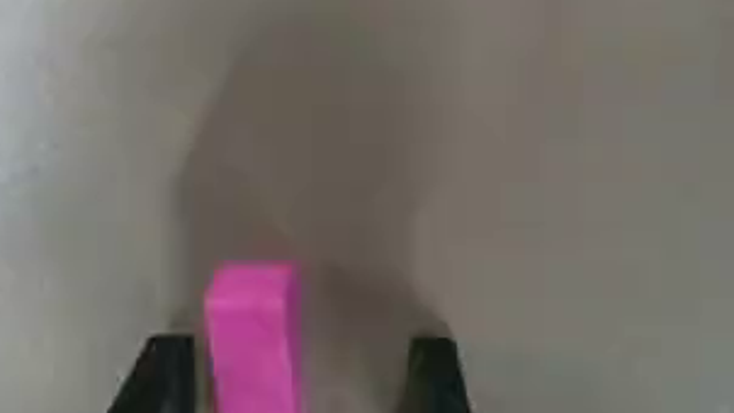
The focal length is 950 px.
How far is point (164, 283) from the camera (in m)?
0.158
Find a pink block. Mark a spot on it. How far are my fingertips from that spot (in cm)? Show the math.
Where the fingertips would meet: at (304, 384), depth ≈ 15.6 cm
Pink block: at (256, 297), depth ≈ 14.3 cm
Forward = object depth − fingertip depth = 14.3 − 15.6 = -1.3 cm
Right of the fingertips ≈ -0.7 cm
Down from the fingertips ≈ -1.7 cm
Straight-line distance = √(forward² + right² + down²) = √((-1.3)² + (-0.7)² + (-1.7)²) = 2.3 cm
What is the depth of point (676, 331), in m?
0.153
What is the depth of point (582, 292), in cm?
15.3
